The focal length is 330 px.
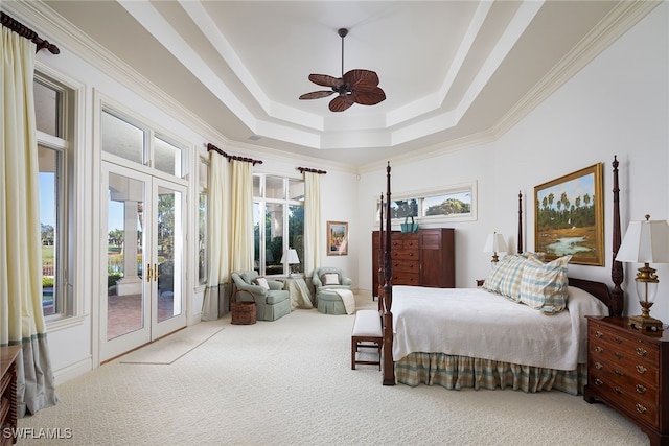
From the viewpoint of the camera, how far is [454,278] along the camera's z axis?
22.4ft

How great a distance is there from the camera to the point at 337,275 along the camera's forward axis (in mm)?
7492

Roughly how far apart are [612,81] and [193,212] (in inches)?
229

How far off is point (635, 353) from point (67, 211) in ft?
16.9

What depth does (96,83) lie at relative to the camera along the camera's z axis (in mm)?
3688

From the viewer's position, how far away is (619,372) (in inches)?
103

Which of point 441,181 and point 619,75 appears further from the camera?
point 441,181

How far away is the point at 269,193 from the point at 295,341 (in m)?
3.82

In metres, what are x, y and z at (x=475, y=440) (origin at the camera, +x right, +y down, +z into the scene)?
(1.02, 1.58, 2.42)

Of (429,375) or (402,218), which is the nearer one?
(429,375)

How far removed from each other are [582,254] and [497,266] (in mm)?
981

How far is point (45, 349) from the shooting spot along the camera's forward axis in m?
2.88

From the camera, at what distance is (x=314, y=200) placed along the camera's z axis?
796 centimetres

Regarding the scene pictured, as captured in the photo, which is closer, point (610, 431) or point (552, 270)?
point (610, 431)

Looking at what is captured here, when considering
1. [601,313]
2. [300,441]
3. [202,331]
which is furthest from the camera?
[202,331]

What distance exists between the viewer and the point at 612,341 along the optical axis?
2.71 m

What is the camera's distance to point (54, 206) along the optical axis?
3.36 m

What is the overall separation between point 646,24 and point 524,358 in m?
3.13

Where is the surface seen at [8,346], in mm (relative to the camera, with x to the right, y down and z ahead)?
(-2520, 955, 2584)

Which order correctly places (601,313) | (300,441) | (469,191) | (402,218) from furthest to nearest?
(402,218) → (469,191) → (601,313) → (300,441)

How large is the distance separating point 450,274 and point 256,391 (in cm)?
469

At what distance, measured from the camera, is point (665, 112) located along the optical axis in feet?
8.84

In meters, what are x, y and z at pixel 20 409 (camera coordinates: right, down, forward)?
(-2.50, 1.49, 2.66)
